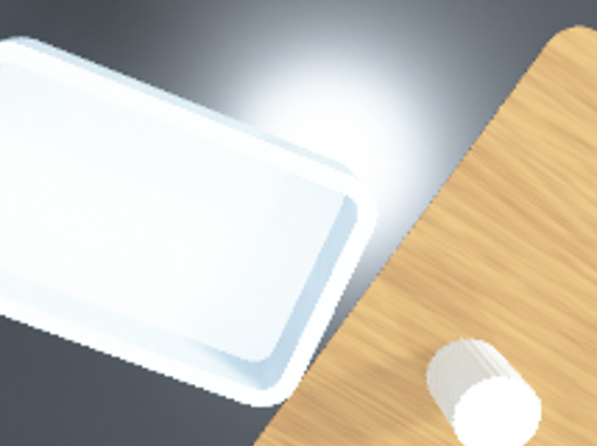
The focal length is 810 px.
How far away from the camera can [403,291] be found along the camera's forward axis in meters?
0.286

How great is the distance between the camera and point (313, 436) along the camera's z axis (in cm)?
29.7

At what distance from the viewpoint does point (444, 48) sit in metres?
0.265

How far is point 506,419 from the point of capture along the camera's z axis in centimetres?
27.2

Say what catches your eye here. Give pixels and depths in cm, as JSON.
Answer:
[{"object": "cap", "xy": [484, 397], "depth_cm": 26.9}, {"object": "tray", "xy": [138, 221], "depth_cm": 26.2}]

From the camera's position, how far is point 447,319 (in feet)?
0.956

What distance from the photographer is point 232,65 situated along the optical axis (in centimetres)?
25.6

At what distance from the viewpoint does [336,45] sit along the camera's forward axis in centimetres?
26.0

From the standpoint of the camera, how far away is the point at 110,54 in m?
0.249
